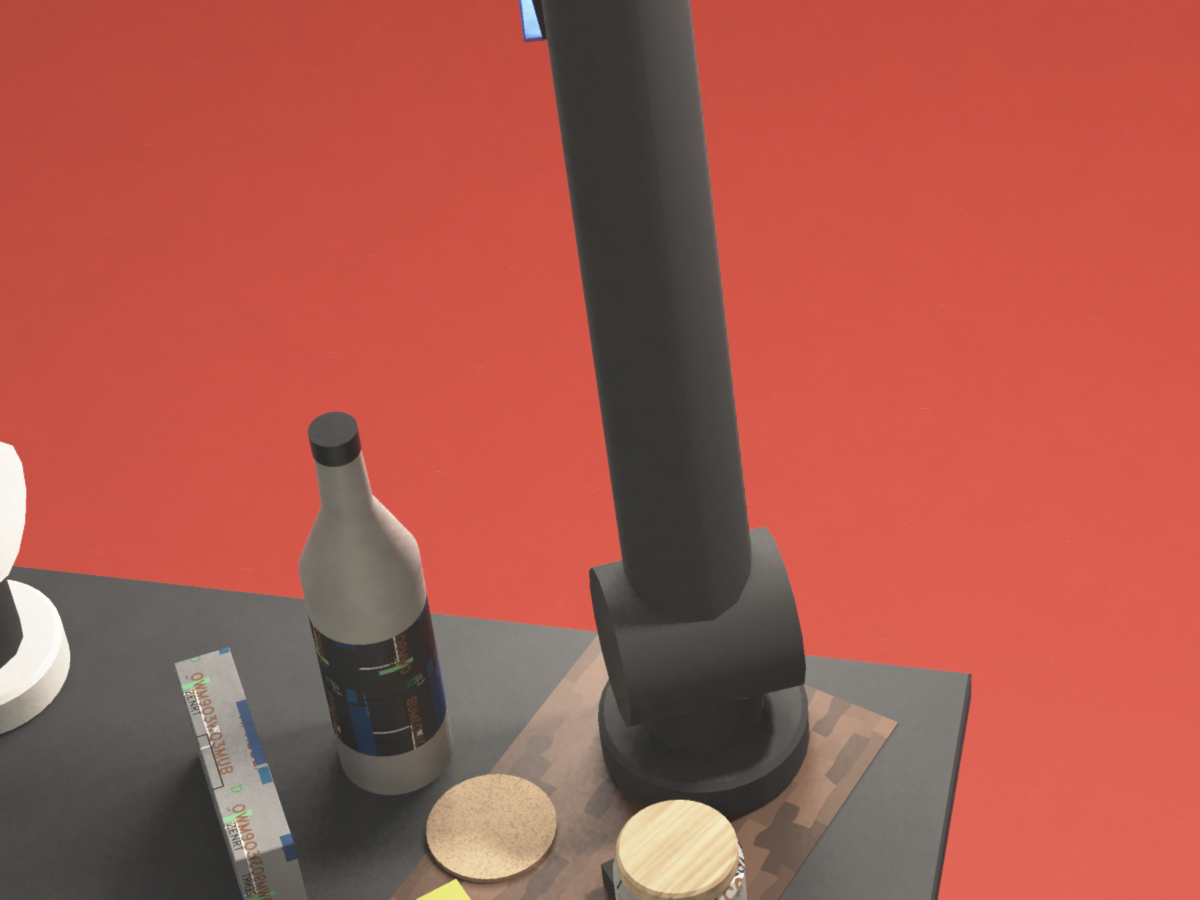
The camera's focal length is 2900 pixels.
The coaster seen at [491, 828] is at a depth of 188 cm.
The distance from the camera to the box seen at [239, 779] is 181 cm.
From the look of it, the bottle seen at [371, 625] is 179 cm from the camera.
From the bottle seen at [371, 625] to the surface at [699, 506] it is 22 cm.
The distance from the camera to the surface at [601, 751] is 192 cm.
The surface at [699, 506] lies at roughly 174 cm from the camera.
